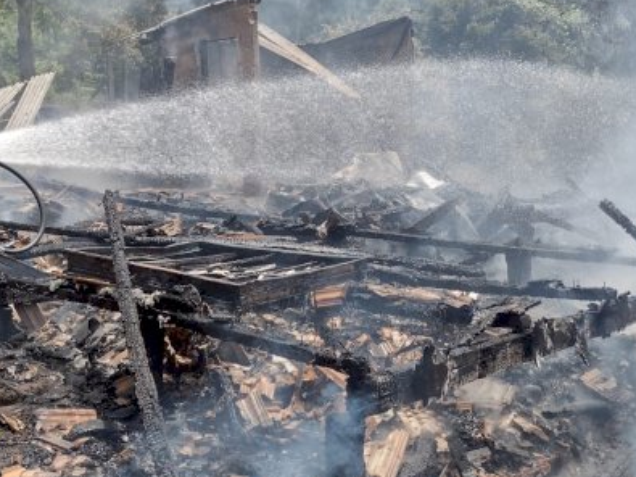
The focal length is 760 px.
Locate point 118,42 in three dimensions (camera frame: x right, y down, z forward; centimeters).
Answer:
(-722, -701, 2800)

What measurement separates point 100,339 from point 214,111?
626 inches

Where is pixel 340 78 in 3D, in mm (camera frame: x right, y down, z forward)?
(743, -5329, 26057)

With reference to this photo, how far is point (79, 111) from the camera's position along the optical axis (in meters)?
25.5

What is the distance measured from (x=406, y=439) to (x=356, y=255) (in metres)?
1.84

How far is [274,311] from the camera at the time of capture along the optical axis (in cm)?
827

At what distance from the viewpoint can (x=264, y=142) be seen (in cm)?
2202

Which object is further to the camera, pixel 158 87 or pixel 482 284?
pixel 158 87

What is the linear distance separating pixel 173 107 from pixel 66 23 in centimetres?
933

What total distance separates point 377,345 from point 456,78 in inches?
770

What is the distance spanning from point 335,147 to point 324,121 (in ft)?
3.68

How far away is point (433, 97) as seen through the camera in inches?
965

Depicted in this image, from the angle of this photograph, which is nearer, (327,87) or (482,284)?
(482,284)

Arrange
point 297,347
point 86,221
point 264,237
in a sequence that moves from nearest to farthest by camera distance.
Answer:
point 297,347 → point 264,237 → point 86,221

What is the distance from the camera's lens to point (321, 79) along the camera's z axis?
2377cm

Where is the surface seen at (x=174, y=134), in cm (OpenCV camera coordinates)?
(-418, -299, 2235)

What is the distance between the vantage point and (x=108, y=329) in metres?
7.74

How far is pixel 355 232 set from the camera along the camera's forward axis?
29.1 ft

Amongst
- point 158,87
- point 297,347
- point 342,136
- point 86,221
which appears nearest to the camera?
point 297,347

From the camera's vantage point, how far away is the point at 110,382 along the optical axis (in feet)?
22.4

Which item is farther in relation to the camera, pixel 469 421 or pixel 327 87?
pixel 327 87

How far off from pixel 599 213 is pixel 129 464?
368 inches

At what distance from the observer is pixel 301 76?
931 inches
